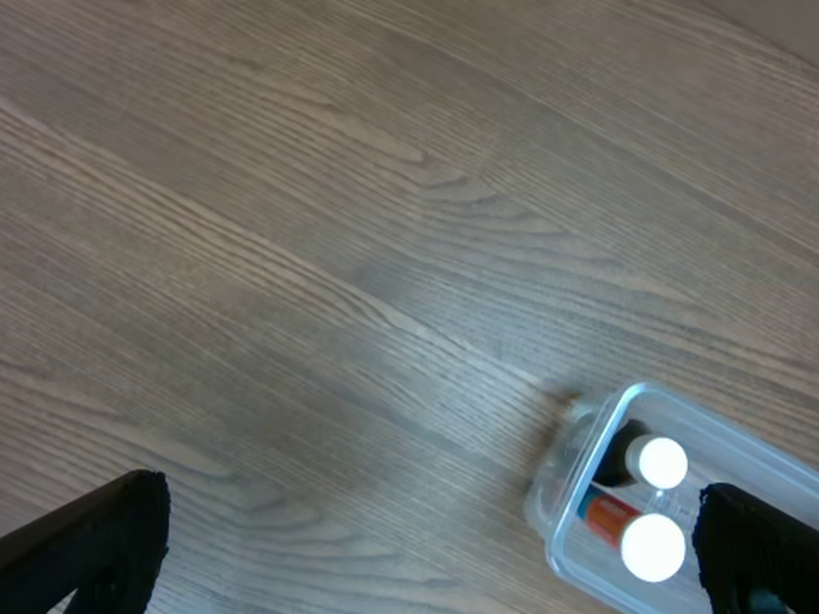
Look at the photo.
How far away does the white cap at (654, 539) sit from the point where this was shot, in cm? 29.3 cm
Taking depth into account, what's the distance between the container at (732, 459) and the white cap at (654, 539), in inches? 7.7 in
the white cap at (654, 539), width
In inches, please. 1.4 in
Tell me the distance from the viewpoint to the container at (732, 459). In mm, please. 443 mm
